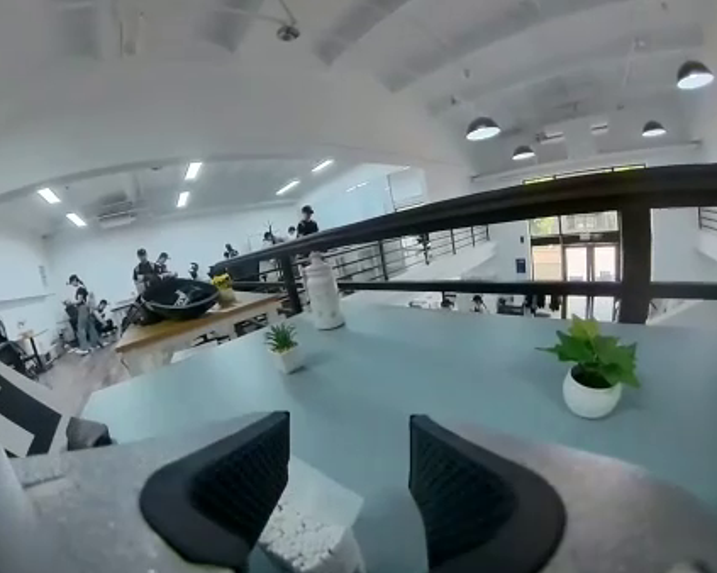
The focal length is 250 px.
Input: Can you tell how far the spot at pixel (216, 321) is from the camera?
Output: Maybe 42.2 in.
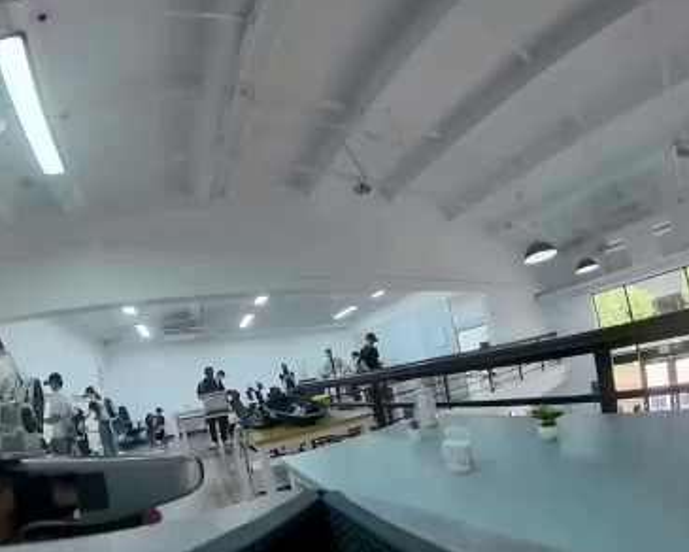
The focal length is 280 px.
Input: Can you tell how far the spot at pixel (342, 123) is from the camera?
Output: Maybe 124.4 in.
